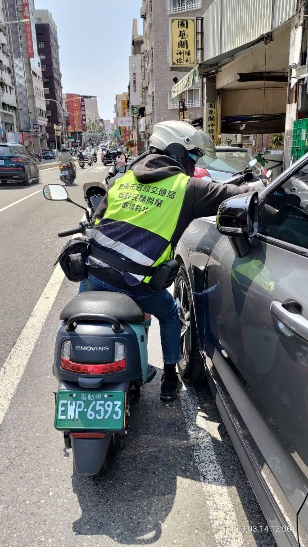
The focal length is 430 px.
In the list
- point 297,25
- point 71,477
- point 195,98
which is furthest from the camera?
point 195,98

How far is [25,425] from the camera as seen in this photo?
8.98 feet

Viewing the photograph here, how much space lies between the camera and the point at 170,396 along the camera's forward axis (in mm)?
2902

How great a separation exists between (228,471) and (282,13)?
8749 millimetres

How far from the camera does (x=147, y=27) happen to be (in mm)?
50978

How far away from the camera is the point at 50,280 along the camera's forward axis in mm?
5797

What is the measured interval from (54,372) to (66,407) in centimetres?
24

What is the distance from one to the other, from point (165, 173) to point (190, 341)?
124cm

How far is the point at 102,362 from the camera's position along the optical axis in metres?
2.01

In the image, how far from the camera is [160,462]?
2416 millimetres

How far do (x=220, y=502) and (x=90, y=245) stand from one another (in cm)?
150

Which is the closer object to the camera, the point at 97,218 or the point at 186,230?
the point at 97,218

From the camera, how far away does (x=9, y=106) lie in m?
62.6

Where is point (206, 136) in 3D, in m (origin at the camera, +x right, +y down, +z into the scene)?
(0.33, -0.86, 2.71)

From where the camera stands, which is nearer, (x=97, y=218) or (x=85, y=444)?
(x=85, y=444)

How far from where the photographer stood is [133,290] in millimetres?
2423

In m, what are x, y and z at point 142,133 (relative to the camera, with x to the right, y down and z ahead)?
(-1.71, -20.86, 64.53)

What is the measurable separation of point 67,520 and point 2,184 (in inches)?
781

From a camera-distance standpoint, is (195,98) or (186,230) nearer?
(186,230)

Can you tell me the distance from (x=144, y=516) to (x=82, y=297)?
109 cm

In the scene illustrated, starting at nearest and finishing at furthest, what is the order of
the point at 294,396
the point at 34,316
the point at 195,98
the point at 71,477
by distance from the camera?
the point at 294,396 → the point at 71,477 → the point at 34,316 → the point at 195,98

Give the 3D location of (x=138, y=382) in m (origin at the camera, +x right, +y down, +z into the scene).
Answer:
(-0.09, 0.61, 2.44)

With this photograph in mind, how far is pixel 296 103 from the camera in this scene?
25.7 feet
